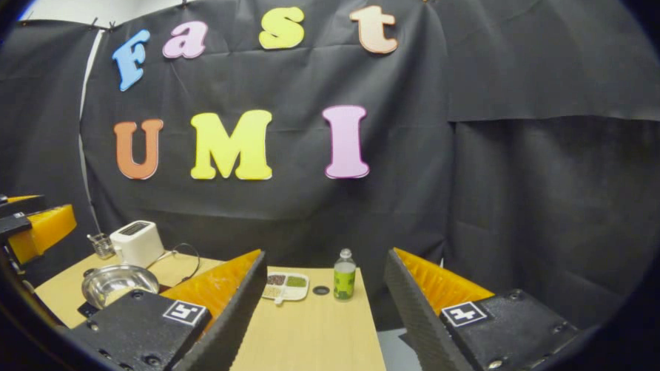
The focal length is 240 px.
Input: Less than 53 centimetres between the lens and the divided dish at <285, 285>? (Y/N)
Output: N.
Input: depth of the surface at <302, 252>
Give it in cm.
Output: Close to 99.2 centimetres.
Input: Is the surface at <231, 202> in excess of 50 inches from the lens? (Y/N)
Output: N.
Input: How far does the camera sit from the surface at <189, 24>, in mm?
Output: That's 741 millimetres.
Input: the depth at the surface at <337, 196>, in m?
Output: Roughly 0.943 metres from the viewpoint.
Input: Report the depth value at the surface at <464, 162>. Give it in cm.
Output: Estimated at 80.8 centimetres.
